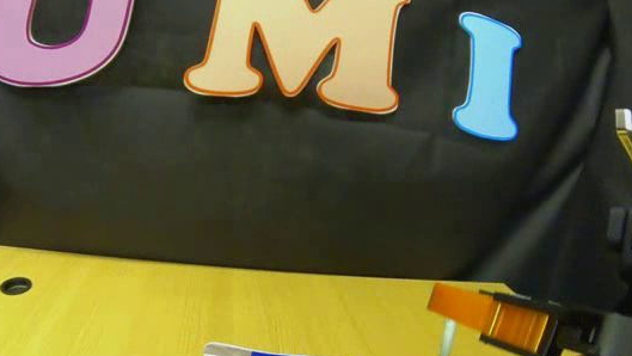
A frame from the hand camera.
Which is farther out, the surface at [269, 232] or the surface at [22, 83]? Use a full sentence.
Of the surface at [269, 232] and the surface at [22, 83], the camera is farther from the surface at [269, 232].
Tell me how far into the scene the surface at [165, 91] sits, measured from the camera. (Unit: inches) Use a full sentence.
From the viewpoint of this photo, the surface at [165, 91] is 21.2 inches away.
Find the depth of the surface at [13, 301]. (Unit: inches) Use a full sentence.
Seen from the camera, the surface at [13, 301] lies at a depth of 15.4 inches.
